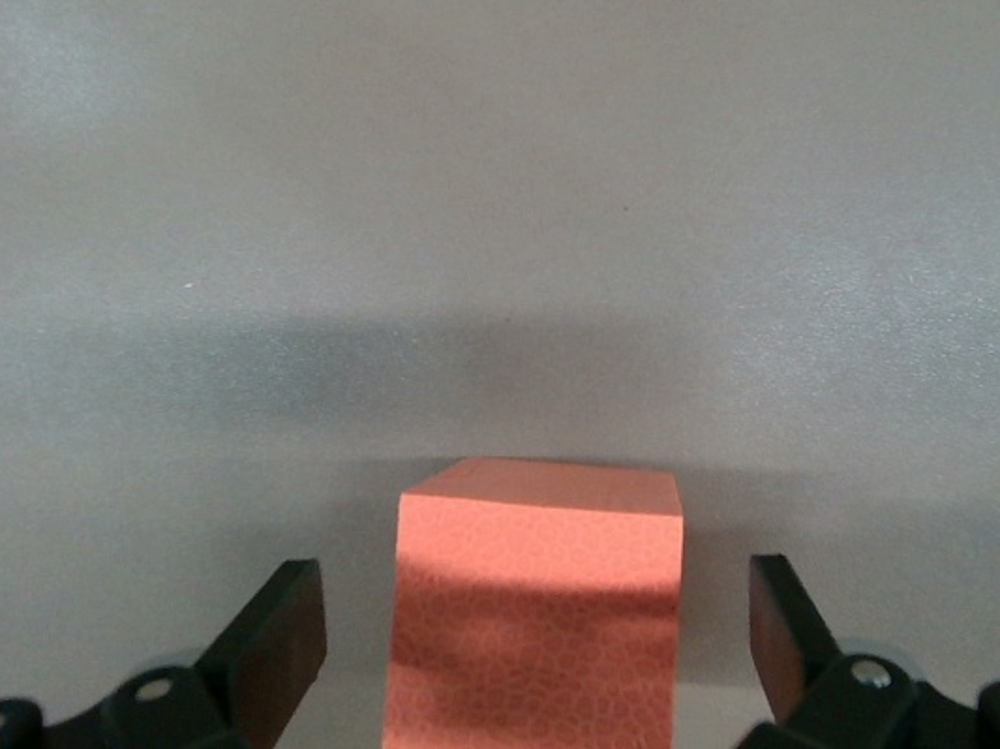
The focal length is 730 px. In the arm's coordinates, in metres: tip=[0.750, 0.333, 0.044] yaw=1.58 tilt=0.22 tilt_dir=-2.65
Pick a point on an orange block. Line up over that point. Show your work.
Orange block: at (537, 584)
Where the gripper would land: (538, 565)
Offset right in the image ≈ 0.003 m
Offset up in the image ≈ 0.001 m
Image right, in the arm's axes = (cos(yaw), sin(yaw)) = (cos(1.58), sin(1.58)) = (-0.009, 1.000)
Image up, in the arm's axes = (-sin(yaw), cos(yaw)) = (-1.000, -0.009)
Move = offset right × image right + offset up × image up = 0.003 × (-0.009, 1.000) + 0.001 × (-1.000, -0.009) = (-0.001, 0.003) m
New position = tip + move = (0.750, 0.333) + (-0.001, 0.003) = (0.749, 0.336) m
Distance to move = √((-0.001)² + 0.003²) = 0.003 m
Lined up to begin with (within 0.02 m)? 0.003 < 0.02, so yes
